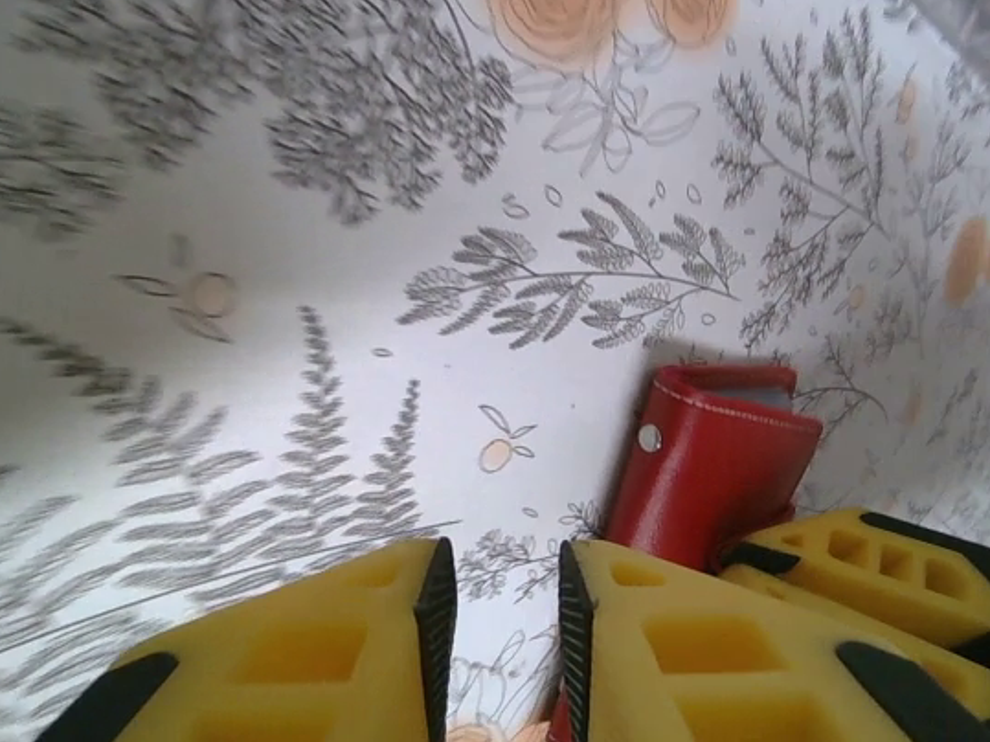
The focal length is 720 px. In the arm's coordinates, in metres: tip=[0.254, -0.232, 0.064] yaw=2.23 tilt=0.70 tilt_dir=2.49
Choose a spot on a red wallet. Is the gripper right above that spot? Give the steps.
Red wallet: pixel (717, 460)
Going straight down, the gripper lands at: (330, 439)
Offset right in the picture ~ 0.099 m
Offset up in the picture ~ -0.032 m
Picture right, in the arm's axes = (cos(yaw), sin(yaw)) = (cos(2.23), sin(2.23)) = (-0.612, 0.790)
Picture up, in the arm's axes = (-sin(yaw), cos(yaw)) = (-0.790, -0.612)
Move = offset right * picture right + offset up * picture up = 0.099 * (-0.612, 0.790) + (-0.032) * (-0.790, -0.612) = (-0.035, 0.098) m
Target = tip + move = (0.254, -0.232) + (-0.035, 0.098) = (0.219, -0.134) m
Length of the move = sqrt((-0.035)**2 + 0.098**2) = 0.104 m
Lined up (within 0.02 m)? 0.104 >= 0.02, so no
